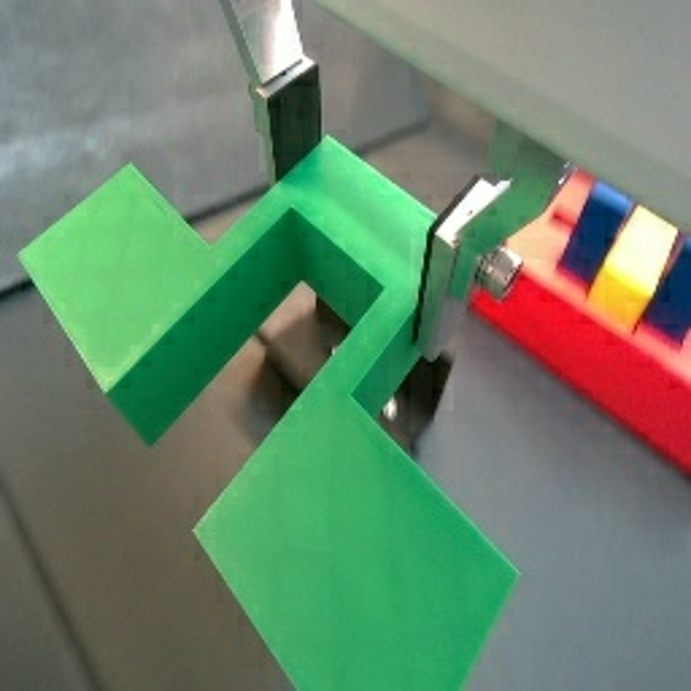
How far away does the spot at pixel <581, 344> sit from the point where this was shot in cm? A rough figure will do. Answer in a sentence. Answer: The spot at pixel <581, 344> is at a depth of 34 cm.
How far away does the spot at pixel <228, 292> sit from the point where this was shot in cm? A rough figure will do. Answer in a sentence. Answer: The spot at pixel <228, 292> is at a depth of 15 cm.
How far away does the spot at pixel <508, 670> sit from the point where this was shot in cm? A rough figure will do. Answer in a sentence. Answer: The spot at pixel <508, 670> is at a depth of 22 cm.
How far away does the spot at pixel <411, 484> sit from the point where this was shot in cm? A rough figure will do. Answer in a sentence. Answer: The spot at pixel <411, 484> is at a depth of 11 cm.
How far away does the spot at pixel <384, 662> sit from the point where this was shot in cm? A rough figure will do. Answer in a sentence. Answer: The spot at pixel <384, 662> is at a depth of 9 cm.
